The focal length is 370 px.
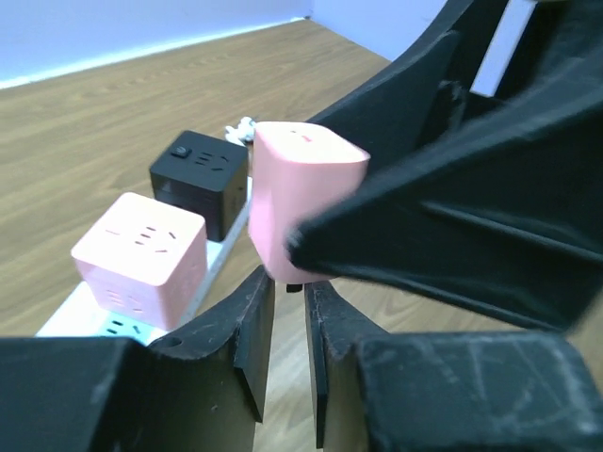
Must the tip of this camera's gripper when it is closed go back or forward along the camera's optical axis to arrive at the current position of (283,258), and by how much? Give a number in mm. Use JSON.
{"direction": "back", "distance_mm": 42}

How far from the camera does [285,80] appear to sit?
0.57m

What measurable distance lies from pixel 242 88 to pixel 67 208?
29.8 centimetres

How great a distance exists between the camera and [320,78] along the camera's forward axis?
1.938 feet

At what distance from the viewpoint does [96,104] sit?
1.489 ft

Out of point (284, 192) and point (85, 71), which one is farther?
point (85, 71)

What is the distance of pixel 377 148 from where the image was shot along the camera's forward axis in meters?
0.15

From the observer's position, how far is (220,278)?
319 millimetres

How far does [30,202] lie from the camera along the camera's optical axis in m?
0.34

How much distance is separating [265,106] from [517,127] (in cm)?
46.8

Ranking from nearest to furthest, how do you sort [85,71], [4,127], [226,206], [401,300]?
[226,206]
[401,300]
[4,127]
[85,71]

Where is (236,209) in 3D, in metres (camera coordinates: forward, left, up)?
(0.312, 0.058, 0.018)

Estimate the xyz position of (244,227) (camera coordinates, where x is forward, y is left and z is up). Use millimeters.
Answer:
(361, 58, 4)

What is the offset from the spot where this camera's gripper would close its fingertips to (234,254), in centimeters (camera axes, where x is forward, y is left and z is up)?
(18.7, 5.8, -0.5)

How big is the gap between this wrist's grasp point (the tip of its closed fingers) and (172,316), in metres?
0.13

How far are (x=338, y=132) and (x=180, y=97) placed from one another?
1.370 feet

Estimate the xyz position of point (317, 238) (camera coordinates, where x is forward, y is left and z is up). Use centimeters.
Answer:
(9.0, -0.3, -0.2)

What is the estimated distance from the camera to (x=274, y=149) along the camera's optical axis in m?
0.10

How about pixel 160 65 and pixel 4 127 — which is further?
pixel 160 65

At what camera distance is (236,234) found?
342 mm

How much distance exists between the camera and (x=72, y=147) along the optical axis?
39.7cm

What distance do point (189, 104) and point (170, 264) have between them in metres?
0.34

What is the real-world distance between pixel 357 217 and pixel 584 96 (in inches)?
2.06

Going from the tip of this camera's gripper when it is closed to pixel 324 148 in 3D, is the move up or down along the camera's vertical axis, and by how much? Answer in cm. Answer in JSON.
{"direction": "up", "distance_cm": 4.0}

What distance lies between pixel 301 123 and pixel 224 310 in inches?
2.71

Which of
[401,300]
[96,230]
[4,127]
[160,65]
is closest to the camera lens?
[96,230]
